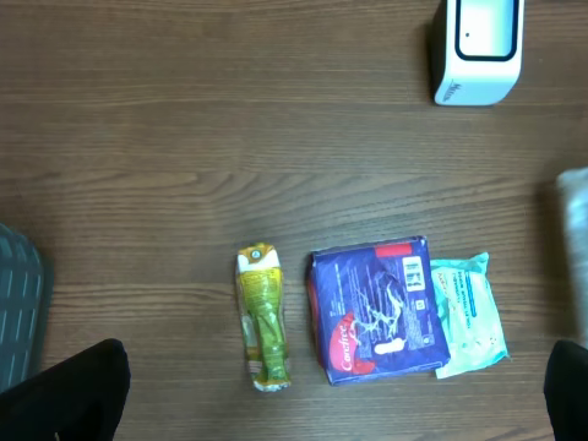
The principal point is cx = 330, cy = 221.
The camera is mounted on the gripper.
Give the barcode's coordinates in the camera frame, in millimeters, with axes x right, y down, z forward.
(80, 41, 396)
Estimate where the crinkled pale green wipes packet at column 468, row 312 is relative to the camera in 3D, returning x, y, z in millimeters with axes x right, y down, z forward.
(146, 96, 419)
